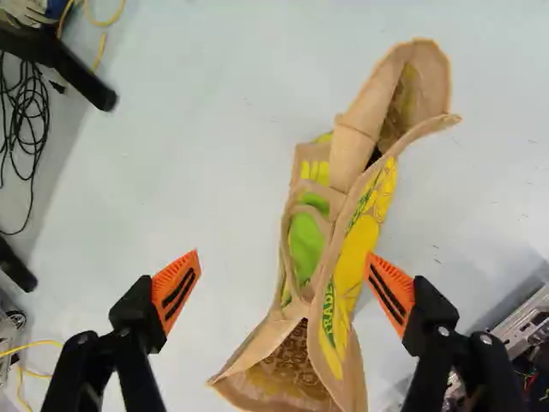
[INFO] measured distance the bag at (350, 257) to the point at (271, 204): 244 mm
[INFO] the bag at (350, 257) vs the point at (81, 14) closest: The bag at (350, 257)
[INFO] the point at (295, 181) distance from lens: 492 mm
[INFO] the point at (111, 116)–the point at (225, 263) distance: 563 mm
